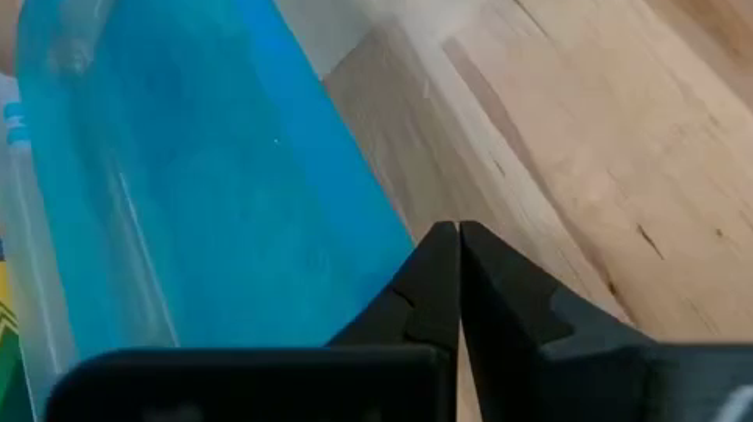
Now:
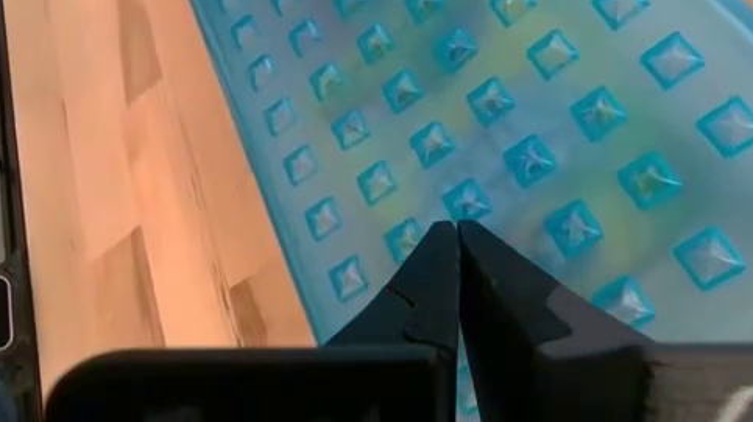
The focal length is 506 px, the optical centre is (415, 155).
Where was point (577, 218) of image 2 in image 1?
out of view
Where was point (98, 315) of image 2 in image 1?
out of view
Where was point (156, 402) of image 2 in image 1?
on the gripper
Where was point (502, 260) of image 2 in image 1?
on the gripper
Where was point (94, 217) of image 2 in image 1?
out of view
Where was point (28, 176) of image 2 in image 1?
out of view
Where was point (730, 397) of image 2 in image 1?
on the gripper
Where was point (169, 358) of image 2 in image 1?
on the gripper
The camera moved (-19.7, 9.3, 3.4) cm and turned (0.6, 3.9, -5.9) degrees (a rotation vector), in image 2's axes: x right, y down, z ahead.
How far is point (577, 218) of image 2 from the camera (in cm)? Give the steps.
In image 1: out of view, so can't triangulate
Depth ≈ 12.3 cm
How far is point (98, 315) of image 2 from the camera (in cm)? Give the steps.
In image 1: out of view, so can't triangulate
Depth ≈ 24.1 cm
